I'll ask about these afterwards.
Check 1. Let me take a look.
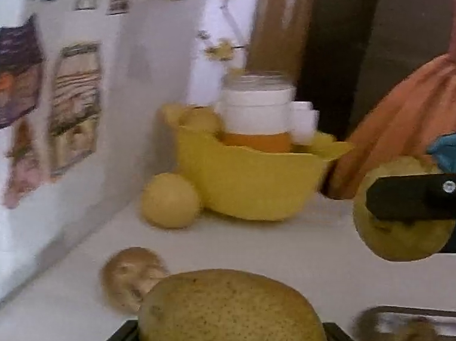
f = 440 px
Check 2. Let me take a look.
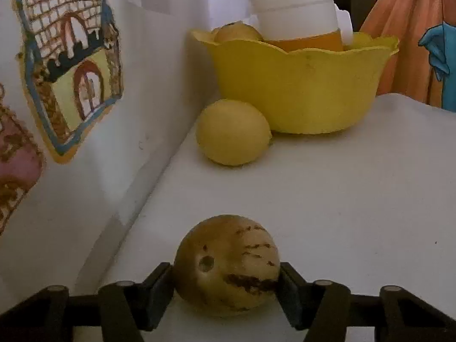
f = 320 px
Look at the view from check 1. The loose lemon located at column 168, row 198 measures 2.4 in across.
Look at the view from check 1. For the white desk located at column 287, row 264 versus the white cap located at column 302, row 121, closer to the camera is the white desk.
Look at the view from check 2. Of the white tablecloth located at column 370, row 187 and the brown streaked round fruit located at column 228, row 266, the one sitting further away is the white tablecloth.
